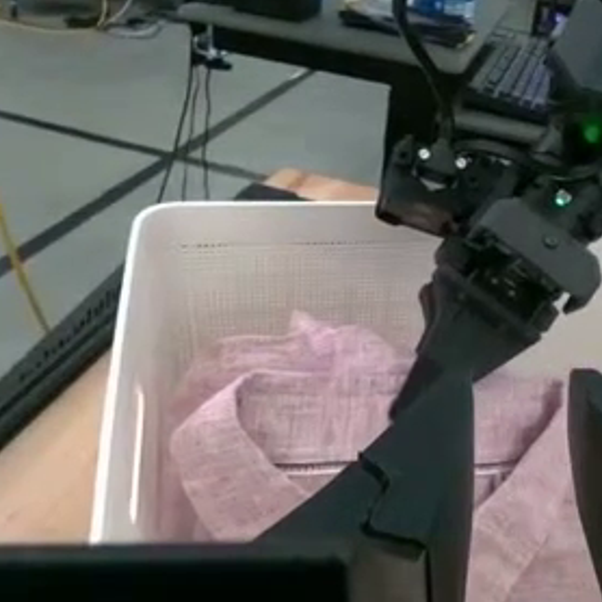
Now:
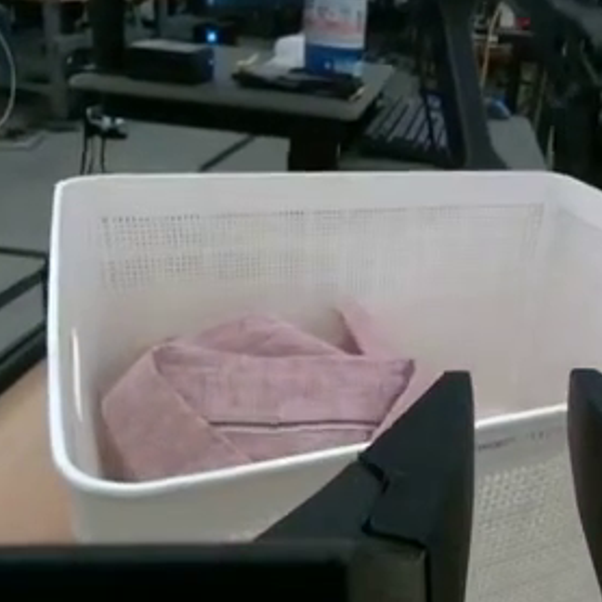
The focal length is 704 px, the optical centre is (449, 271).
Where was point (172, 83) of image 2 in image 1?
[277, 19]
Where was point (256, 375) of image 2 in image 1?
[322, 430]
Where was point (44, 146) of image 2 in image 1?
[161, 36]
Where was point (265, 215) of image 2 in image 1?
[347, 245]
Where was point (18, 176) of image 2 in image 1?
[136, 67]
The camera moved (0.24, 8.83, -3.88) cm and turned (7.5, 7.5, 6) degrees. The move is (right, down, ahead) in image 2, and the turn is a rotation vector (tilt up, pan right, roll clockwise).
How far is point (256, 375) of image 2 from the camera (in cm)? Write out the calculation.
Match in image 1: (322, 430)
Lens distortion: small
Without the rotation = (322, 430) rotated by (-7.5, -7.5, -6) degrees = (241, 556)
Disparity in y = 556 − 375 = 181 px
Pixels from centre = 556 − 271 = 285 px
Depth = (focal length × move down − pixels from centre × move ahead) ÷ disparity = (704 × 8.83 − 285 × (-3.88)) ÷ 181 = (6216.32 − (-1105.8)) ÷ 181 = 7322.12 ÷ 181 = 40.5 cm
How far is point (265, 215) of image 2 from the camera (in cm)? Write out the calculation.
Match in image 1: (347, 245)
Lens distortion: small
Without the rotation = (347, 245) rotated by (-7.5, -7.5, -6) degrees = (252, 354)
Disparity in y = 354 − 215 = 139 px
Pixels from centre = 354 − 271 = 83 px
Depth = (focal length × move down − pixels from centre × move ahead) ÷ disparity = (704 × 8.83 − 83 × (-3.88)) ÷ 139 = (6216.32 − (-322.04)) ÷ 139 = 6538.36 ÷ 139 = 47.0 cm
